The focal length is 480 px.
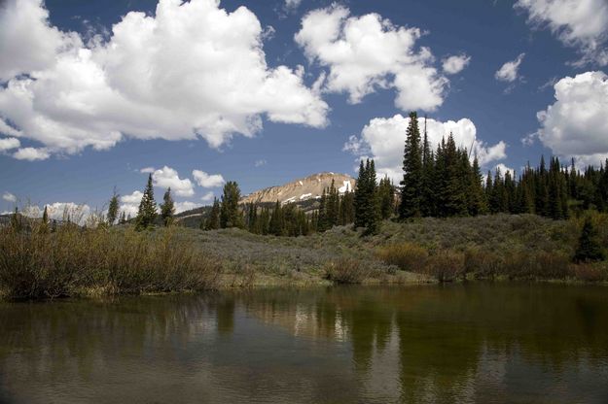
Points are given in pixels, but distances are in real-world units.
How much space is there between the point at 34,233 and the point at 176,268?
19.9 feet

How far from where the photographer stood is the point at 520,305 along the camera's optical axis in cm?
2055

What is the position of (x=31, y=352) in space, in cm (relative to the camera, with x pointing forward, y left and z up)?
(927, 523, -289)

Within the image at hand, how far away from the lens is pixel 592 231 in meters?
42.6

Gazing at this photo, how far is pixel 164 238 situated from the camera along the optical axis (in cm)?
2167

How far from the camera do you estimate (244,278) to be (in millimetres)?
25922

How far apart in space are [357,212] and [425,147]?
2096 centimetres

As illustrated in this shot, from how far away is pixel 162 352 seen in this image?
977 cm

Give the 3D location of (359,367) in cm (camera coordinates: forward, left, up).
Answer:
(897, -103, -308)

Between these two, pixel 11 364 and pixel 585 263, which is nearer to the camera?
pixel 11 364

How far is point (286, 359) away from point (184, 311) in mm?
7243

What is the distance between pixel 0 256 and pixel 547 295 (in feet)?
82.4

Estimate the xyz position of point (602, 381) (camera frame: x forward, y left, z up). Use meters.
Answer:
(8.47, -5.24, -3.15)

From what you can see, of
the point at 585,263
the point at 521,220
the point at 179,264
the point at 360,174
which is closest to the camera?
the point at 179,264

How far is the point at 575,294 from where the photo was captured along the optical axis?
1042 inches

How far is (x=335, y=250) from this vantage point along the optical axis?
164 ft

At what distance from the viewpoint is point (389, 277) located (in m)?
34.3

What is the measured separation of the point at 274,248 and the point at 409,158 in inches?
1306

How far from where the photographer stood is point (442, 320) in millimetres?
15289

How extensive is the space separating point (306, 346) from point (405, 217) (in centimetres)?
5487

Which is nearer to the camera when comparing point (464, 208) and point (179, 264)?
point (179, 264)

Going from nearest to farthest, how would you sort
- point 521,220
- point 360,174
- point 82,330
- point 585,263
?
point 82,330, point 585,263, point 521,220, point 360,174

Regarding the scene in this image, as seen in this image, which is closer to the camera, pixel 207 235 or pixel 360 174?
pixel 207 235
